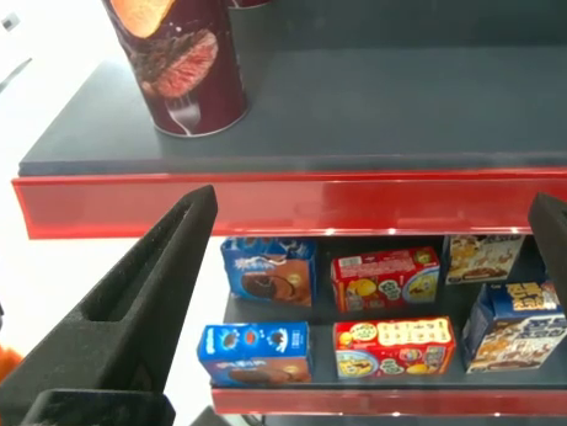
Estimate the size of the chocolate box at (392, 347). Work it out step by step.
Physical span ≈ 14.1 cm
Edge pixels: (335, 351), (454, 344)
Span in pixels = √((454 - 335)² + (351 - 344)²) = 119 px
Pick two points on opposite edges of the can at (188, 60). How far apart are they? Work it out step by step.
Physical span ≈ 5.7 cm
Edge pixels: (134, 71), (234, 51)
Span in pixels = √((234 - 134)² + (71 - 51)²) = 102 px
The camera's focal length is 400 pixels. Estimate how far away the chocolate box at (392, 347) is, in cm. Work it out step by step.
Depth = focal length · physical span / span in pixels = 400 · 14.1 / 119 = 47.4 cm
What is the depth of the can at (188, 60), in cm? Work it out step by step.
Depth = focal length · physical span / span in pixels = 400 · 5.7 / 102 = 22.4 cm
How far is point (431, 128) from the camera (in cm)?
24.9
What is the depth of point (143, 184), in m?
0.232
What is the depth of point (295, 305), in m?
0.584
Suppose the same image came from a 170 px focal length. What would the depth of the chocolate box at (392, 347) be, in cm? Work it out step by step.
Depth = focal length · physical span / span in pixels = 170 · 14.1 / 119 = 20.1 cm
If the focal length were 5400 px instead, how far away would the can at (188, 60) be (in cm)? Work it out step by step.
Depth = focal length · physical span / span in pixels = 5400 · 5.7 / 102 = 301.8 cm
